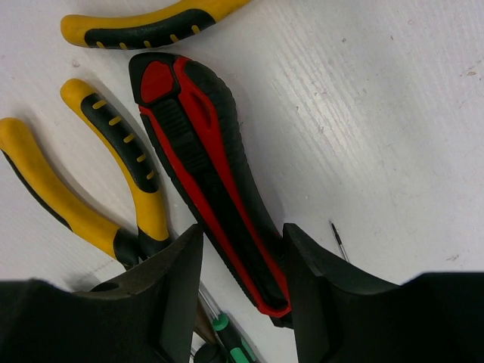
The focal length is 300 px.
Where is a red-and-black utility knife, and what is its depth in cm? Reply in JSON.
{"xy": [187, 105], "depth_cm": 11.7}
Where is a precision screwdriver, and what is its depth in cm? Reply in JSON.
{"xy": [232, 340], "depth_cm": 18.0}
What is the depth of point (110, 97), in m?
0.132
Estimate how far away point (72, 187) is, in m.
0.149
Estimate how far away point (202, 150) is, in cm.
12.3
